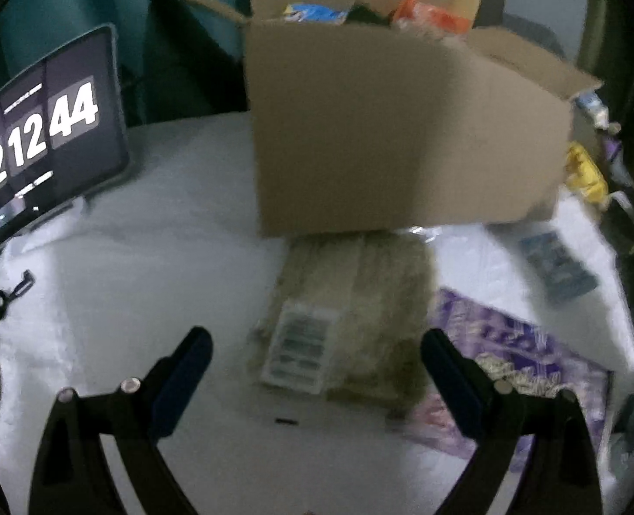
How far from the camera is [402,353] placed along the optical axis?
129mm

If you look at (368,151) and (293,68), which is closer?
(293,68)

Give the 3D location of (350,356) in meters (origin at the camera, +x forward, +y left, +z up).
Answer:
(0.128, -0.017, -0.050)

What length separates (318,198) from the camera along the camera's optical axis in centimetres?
12.7

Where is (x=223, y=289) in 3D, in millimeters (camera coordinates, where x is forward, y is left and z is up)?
(147, 54, -18)

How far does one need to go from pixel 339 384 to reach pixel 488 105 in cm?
17.5

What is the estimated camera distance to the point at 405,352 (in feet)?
0.424

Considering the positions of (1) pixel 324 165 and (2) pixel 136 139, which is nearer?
(1) pixel 324 165

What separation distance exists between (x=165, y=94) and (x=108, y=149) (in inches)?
4.78

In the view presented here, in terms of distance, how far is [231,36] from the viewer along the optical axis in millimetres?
239

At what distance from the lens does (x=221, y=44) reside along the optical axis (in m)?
0.236

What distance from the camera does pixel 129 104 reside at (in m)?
0.241

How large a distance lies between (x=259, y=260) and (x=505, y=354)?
16.1 centimetres

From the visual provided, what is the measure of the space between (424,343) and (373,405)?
0.131ft

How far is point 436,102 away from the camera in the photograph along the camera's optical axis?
0.109m

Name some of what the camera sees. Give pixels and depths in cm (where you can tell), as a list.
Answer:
- purple packet [515,355]: 11.8 cm
- tablet clock [37,142]
- open cardboard box [402,129]: 11.5 cm
- small blue packet [559,264]

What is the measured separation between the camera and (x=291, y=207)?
127 mm

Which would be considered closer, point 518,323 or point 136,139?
point 518,323
